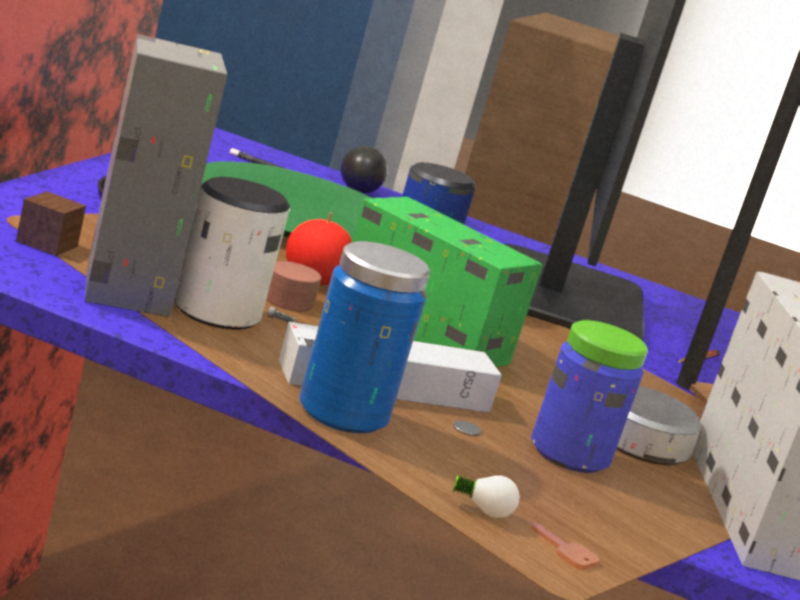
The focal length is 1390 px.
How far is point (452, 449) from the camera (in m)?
1.044
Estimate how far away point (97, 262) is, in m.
1.106
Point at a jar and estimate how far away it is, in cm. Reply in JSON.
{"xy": [364, 337], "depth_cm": 99.1}
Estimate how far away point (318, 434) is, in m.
1.005
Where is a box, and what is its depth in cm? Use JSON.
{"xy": [461, 276], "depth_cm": 119.6}
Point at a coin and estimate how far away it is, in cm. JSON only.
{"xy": [467, 428], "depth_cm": 108.4}
